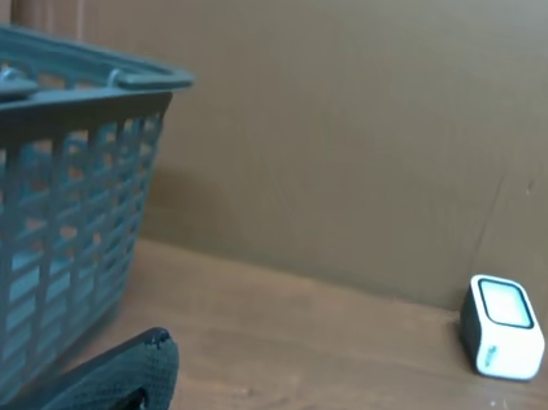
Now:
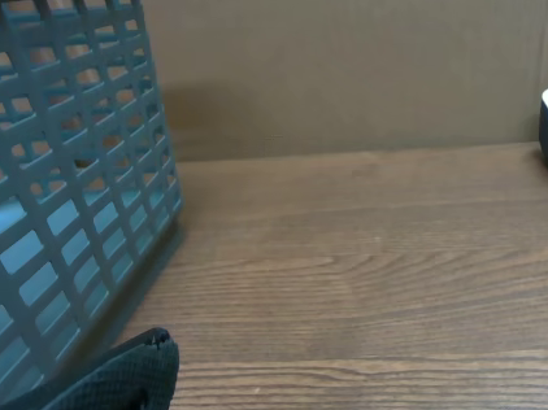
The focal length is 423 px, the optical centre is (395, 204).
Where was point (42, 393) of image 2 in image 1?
on the gripper
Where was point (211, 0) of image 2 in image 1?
[217, 110]
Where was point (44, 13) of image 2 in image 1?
[91, 139]
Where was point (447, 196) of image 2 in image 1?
[368, 349]
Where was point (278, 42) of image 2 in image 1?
[263, 162]
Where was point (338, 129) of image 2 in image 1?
[288, 249]
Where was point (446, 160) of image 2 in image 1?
[376, 309]
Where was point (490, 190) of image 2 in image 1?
[407, 353]
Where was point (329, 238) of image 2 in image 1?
[250, 365]
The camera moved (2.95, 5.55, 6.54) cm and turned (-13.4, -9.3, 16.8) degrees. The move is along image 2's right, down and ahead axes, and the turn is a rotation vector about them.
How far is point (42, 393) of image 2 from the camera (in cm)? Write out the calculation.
Same point in image 1: it moves with the camera, so can't triangulate
Depth ≈ 6.3 cm
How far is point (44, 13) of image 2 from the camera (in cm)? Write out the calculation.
Same point in image 1: (91, 139)
Lens distortion: small
Without the rotation = (91, 139) rotated by (13.4, 9.3, -16.8) degrees = (156, 124)
Shift in x = 156 − 44 = 112 px
Pixels from centre = 156 − 395 = -239 px
Depth = (focal length × move right − pixels from centre × move ahead) ÷ shift = (423 × 2.95 − (-239) × 6.54) ÷ 112 = (1247.85 − (-1563.06)) ÷ 112 = 2810.91 ÷ 112 = 25.1 cm
